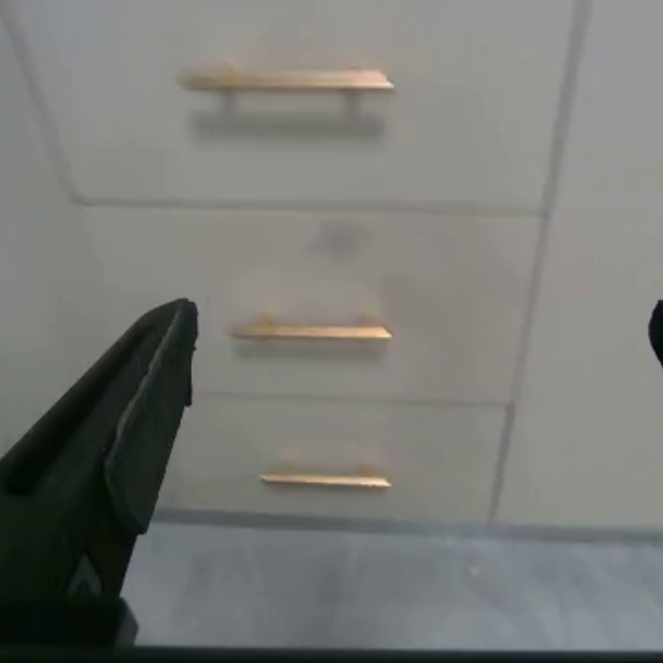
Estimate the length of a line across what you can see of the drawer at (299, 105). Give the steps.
True span ≈ 38.8 cm
Opposite edges: (45, 105), (557, 105)
Apparent span = 557 - 45 = 512 px
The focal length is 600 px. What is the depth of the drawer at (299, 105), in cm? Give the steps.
Distance from the camera = focal length × true span / apparent span = 600 × 38.8 / 512 = 45.5 cm
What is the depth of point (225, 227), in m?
0.516
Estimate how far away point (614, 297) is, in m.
0.555
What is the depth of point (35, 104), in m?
0.455
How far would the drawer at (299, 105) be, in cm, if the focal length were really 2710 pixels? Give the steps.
Distance from the camera = focal length × true span / apparent span = 2710 × 38.8 / 512 = 205.4 cm
